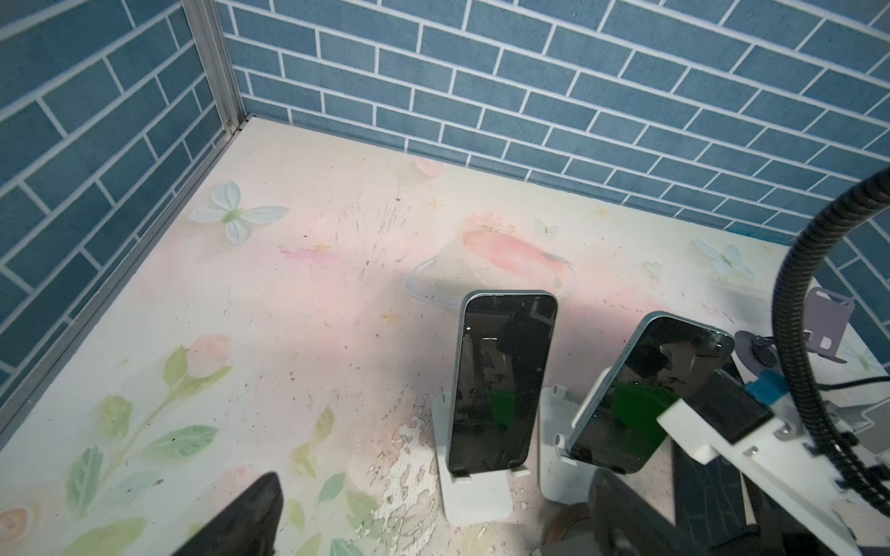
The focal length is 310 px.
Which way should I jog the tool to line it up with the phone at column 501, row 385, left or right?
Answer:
right
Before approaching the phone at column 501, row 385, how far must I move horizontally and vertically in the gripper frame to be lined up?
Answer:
5.4 centimetres right; 6.9 centimetres down
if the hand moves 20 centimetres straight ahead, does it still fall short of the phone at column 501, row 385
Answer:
nope
